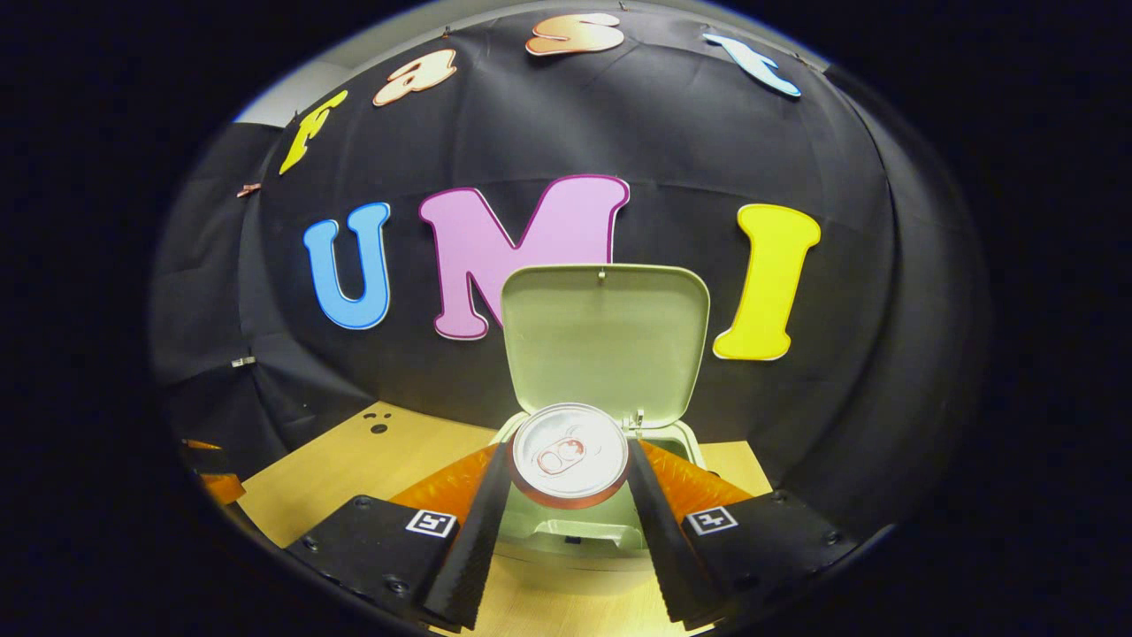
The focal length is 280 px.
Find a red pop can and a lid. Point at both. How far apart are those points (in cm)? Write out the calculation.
Red pop can: pixel (568, 454), depth ≈ 11.6 cm
Lid: pixel (606, 341), depth ≈ 26.3 cm
Gap across the image ≈ 6.1 cm
Depth gap = 26.3 − 11.6 = 14.7 cm
Total distance = √(gap across the image² + depth gap²) = √(6.1² + 14.7²) = 15.9 cm
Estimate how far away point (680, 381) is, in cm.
26.4
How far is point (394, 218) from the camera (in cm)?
41.5
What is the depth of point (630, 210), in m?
0.354
